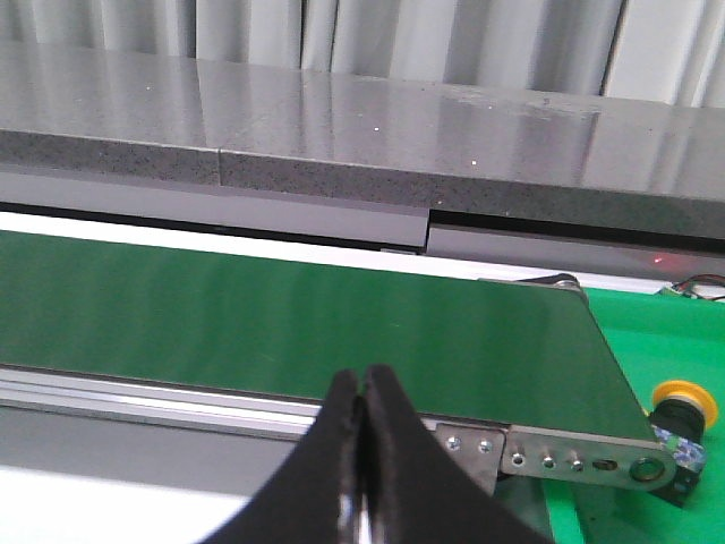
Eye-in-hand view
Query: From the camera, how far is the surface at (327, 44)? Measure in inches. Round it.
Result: 41in
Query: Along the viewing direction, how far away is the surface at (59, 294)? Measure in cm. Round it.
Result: 36cm
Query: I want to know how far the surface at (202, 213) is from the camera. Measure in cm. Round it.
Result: 60cm
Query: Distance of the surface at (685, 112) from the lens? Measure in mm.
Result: 997mm
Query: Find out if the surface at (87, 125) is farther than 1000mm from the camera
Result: no
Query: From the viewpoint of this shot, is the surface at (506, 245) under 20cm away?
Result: no
